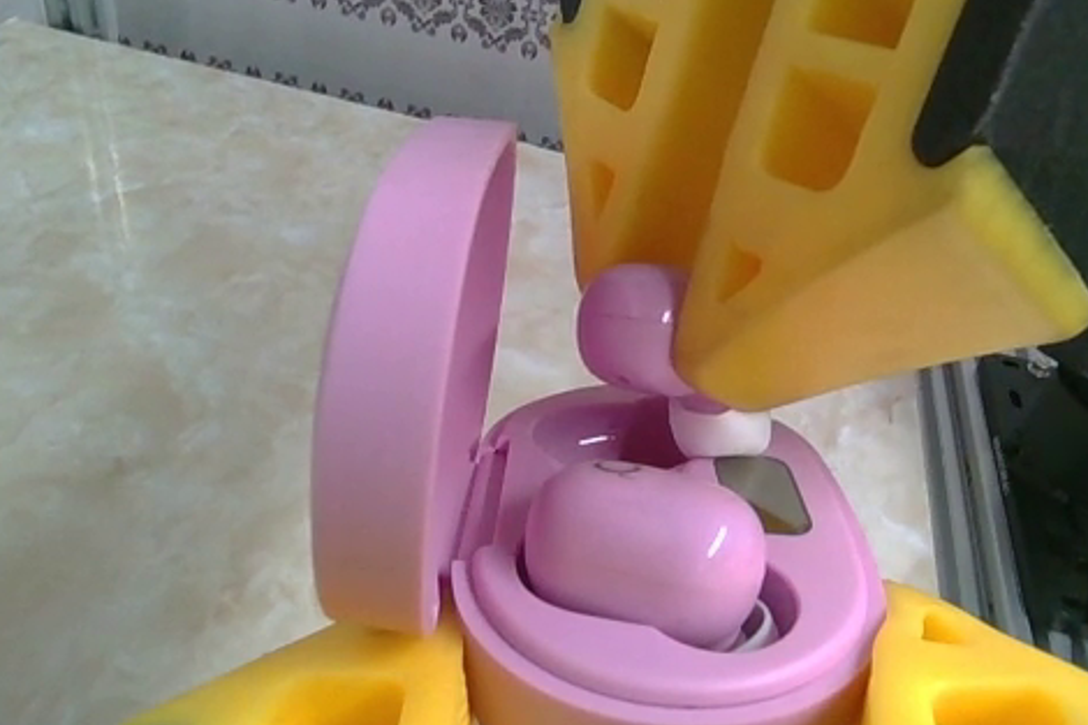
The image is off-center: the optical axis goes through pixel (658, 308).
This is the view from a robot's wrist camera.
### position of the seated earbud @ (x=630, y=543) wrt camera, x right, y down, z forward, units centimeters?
[-0.2, 1.9, 7.5]

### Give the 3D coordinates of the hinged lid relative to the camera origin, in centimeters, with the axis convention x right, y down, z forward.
[-1.6, 0.1, 6.1]

